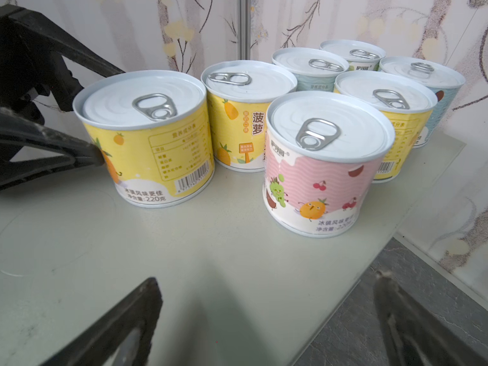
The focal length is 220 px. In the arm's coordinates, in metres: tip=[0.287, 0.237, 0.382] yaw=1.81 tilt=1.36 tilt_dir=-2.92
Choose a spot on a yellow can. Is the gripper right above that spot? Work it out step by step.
Yellow can: at (142, 111)
Spot straight below the gripper: (261, 313)
Gap right in the picture ~ -0.075 m
Gap up in the picture ~ 0.079 m
Picture right, in the arm's axes = (cos(yaw), sin(yaw)) = (cos(1.81), sin(1.81)) = (-0.237, 0.972)
Picture up, in the arm's axes = (-sin(yaw), cos(yaw)) = (-0.972, -0.237)
Move = gap right * picture right + gap up * picture up = -0.075 * (-0.237, 0.972) + 0.079 * (-0.972, -0.237) = (-0.059, -0.092) m
Goal = tip + move = (0.287, 0.237) + (-0.059, -0.092) = (0.228, 0.145) m
Length of the move = sqrt((-0.059)**2 + (-0.092)**2) = 0.109 m
Lined up (within 0.02 m)? 0.109 >= 0.02, so no
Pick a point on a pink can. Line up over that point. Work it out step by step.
Pink can: at (330, 136)
Spot straight below the gripper: (261, 313)
Gap right in the picture ~ 0.034 m
Gap up in the picture ~ 0.062 m
Picture right, in the arm's axes = (cos(yaw), sin(yaw)) = (cos(1.81), sin(1.81)) = (-0.237, 0.972)
Picture up, in the arm's axes = (-sin(yaw), cos(yaw)) = (-0.972, -0.237)
Move = gap right * picture right + gap up * picture up = 0.034 * (-0.237, 0.972) + 0.062 * (-0.972, -0.237) = (-0.068, 0.018) m
Goal = tip + move = (0.287, 0.237) + (-0.068, 0.018) = (0.219, 0.255) m
Length of the move = sqrt((-0.068)**2 + 0.018**2) = 0.070 m
Already lined up (within 0.02 m)? 0.070 >= 0.02, so no
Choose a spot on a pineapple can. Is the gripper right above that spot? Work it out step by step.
Pineapple can: at (406, 101)
Spot straight below the gripper: (261, 313)
Gap right in the picture ~ 0.102 m
Gap up in the picture ~ 0.110 m
Picture right, in the arm's axes = (cos(yaw), sin(yaw)) = (cos(1.81), sin(1.81)) = (-0.237, 0.972)
Picture up, in the arm's axes = (-sin(yaw), cos(yaw)) = (-0.972, -0.237)
Move = gap right * picture right + gap up * picture up = 0.102 * (-0.237, 0.972) + 0.110 * (-0.972, -0.237) = (-0.131, 0.073) m
Goal = tip + move = (0.287, 0.237) + (-0.131, 0.073) = (0.156, 0.310) m
Length of the move = sqrt((-0.131)**2 + 0.073**2) = 0.150 m
Lined up (within 0.02 m)? 0.150 >= 0.02, so no
